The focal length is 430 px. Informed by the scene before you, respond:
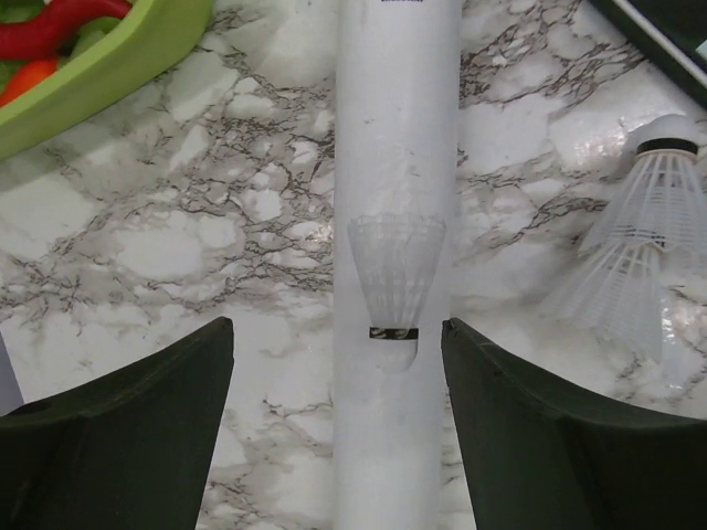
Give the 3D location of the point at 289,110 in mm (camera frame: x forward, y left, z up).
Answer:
(287, 44, 106)

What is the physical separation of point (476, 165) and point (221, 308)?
0.675 feet

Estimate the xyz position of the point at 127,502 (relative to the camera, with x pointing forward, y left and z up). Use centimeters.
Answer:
(8.0, 4.3, -4.3)

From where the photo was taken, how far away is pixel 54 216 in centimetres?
35.4

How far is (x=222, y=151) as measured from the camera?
304 mm

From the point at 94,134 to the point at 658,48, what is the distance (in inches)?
14.74

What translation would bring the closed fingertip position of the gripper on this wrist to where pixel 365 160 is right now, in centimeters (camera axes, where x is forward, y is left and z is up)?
(6.5, -1.1, 7.3)

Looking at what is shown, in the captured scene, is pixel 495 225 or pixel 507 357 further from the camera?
pixel 495 225

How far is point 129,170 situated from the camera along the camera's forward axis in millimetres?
327

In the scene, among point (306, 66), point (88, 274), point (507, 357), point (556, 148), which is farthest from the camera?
point (88, 274)

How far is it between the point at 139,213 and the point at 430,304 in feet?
0.78

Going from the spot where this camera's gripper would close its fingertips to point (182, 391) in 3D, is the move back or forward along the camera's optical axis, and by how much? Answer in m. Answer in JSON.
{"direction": "back", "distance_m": 0.045}

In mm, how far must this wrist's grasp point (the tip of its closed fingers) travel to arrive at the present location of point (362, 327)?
80

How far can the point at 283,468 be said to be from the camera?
328 mm

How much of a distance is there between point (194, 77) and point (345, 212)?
169mm

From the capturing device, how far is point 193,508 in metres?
0.11

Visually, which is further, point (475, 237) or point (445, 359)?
point (475, 237)

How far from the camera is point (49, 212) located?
354 mm

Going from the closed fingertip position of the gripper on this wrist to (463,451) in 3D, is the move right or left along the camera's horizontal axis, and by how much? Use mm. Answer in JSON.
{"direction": "right", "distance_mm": 36}

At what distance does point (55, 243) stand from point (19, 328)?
0.09 m

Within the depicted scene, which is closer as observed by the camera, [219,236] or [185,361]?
[185,361]

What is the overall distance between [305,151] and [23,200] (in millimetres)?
257

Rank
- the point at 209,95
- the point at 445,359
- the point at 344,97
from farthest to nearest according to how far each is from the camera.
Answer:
the point at 209,95 > the point at 344,97 > the point at 445,359

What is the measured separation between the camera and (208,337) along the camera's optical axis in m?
0.12

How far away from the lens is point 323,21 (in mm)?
272

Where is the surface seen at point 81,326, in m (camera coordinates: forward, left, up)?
(0.363, 0.233, -0.047)

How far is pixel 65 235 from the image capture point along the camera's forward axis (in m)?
0.35
